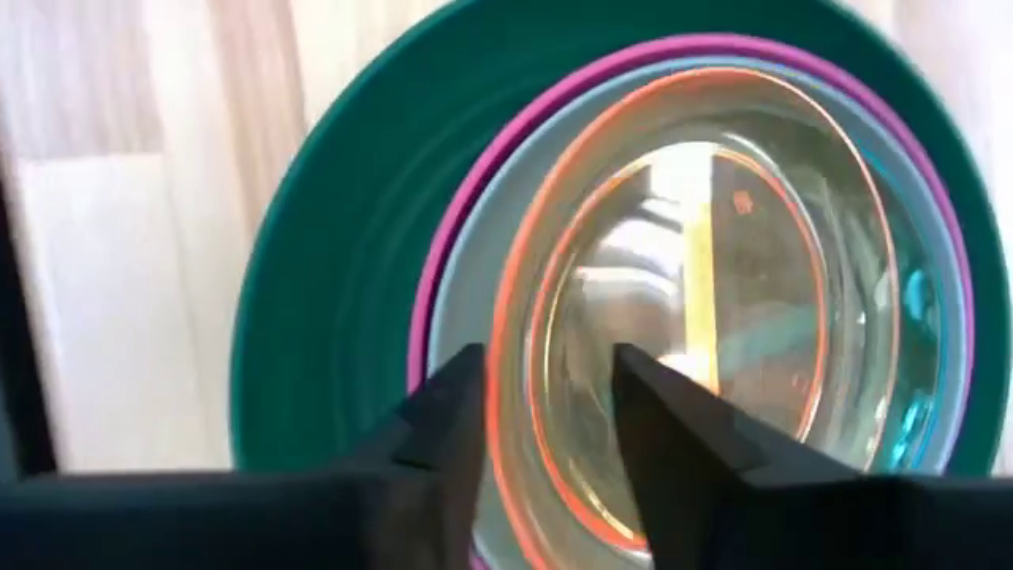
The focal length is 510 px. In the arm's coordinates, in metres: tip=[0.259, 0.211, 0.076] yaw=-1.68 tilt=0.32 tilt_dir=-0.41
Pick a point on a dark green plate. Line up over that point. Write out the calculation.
Dark green plate: pixel (317, 285)
Going straight down, the gripper lands at: (515, 324)
Gap right in the picture ≈ -0.056 m
Gap up in the picture ≈ 0.017 m
Picture right, in the arm's axes = (cos(yaw), sin(yaw)) = (cos(-1.68), sin(-1.68)) = (-0.109, -0.994)
Picture up, in the arm's axes = (-sin(yaw), cos(yaw)) = (0.994, -0.109)
Move = gap right × picture right + gap up × picture up = -0.056 × (-0.109, -0.994) + 0.017 × (0.994, -0.109) = (0.023, 0.054) m
Target = tip + move = (0.259, 0.211) + (0.023, 0.054) = (0.282, 0.265) m
Distance to move = √(0.023² + 0.054²) = 0.059 m
Lined up to begin with (within 0.02 m)? 0.059 ≥ 0.02, so no
